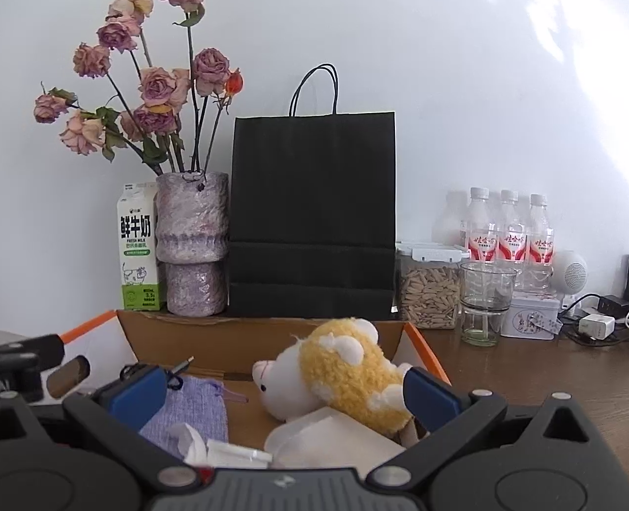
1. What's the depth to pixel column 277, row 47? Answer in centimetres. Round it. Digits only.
61
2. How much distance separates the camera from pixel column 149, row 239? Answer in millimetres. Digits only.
601
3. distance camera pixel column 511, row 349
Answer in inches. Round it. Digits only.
18
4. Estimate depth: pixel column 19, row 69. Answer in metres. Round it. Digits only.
0.67
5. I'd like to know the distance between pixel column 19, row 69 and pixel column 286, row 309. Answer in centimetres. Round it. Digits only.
99
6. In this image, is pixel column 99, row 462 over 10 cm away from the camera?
No.
